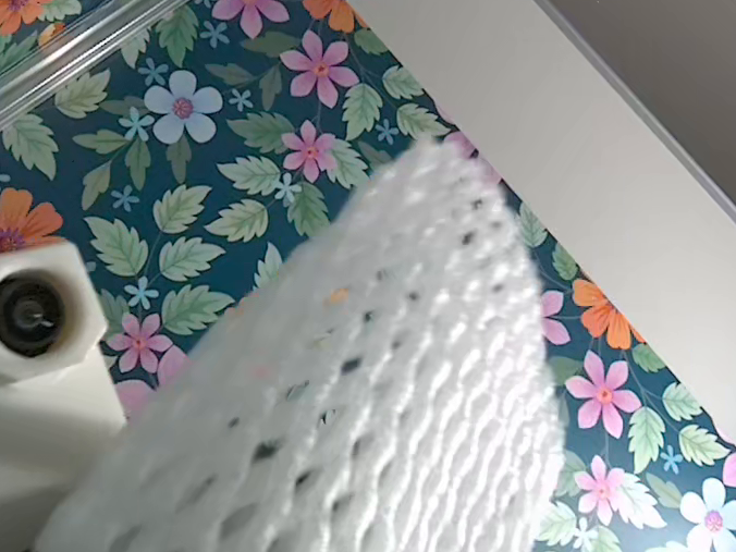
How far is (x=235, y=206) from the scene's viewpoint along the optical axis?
831 mm

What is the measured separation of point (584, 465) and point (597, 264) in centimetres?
24.9

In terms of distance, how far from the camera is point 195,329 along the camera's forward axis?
79.4 centimetres

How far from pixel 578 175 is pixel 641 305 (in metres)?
0.183

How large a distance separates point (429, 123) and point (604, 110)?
0.288 m

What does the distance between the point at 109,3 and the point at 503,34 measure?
523 mm

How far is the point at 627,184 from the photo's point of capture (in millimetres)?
1017

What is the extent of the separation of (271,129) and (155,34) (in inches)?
6.63

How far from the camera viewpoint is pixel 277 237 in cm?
83.7

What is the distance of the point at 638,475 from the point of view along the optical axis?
899mm

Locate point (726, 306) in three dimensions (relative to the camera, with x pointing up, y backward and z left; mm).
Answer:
(-40, -1014, -490)

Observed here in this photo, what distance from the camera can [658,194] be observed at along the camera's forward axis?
1.028 m

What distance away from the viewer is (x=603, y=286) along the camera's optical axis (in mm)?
968

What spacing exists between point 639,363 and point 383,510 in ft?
2.905

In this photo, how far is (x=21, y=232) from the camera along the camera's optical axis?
0.765 m

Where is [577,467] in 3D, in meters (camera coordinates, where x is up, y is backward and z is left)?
(-0.215, -0.879, -0.248)

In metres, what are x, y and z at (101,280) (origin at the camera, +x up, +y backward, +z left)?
(-0.005, -0.777, 0.287)

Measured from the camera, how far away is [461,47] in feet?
3.271
